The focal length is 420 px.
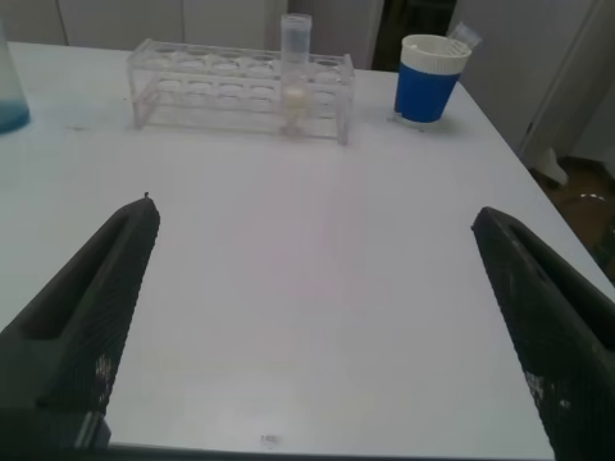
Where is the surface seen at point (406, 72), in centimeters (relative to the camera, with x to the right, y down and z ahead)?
(11.4, -18.3, 48.9)

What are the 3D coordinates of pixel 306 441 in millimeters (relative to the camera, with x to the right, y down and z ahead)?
(-1, 113, 221)

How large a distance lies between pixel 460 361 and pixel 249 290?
5.82 inches

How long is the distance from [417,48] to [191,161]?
0.299m

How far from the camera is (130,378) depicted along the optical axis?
23.5 cm

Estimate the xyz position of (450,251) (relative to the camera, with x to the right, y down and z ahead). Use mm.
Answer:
(117, 18, 351)

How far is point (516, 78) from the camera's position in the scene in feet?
4.917

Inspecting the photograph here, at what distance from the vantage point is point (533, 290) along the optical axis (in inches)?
3.42

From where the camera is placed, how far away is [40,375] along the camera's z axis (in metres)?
0.061

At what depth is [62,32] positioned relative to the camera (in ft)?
4.270

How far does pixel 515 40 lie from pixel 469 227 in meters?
1.344

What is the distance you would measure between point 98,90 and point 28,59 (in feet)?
0.521

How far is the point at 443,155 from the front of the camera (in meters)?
0.473

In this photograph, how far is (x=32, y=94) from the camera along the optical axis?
498mm

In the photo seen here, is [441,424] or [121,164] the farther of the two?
[121,164]

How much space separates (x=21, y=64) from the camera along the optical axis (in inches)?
22.04

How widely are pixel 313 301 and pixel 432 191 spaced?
191 millimetres

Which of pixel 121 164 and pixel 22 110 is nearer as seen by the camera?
pixel 121 164

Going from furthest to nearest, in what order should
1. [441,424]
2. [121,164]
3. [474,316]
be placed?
[121,164] → [474,316] → [441,424]

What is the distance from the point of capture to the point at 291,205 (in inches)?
14.80

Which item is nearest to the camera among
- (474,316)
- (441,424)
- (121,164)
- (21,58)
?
(441,424)

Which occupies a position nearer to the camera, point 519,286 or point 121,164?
point 519,286

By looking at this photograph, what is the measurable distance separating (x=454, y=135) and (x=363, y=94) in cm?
14.5
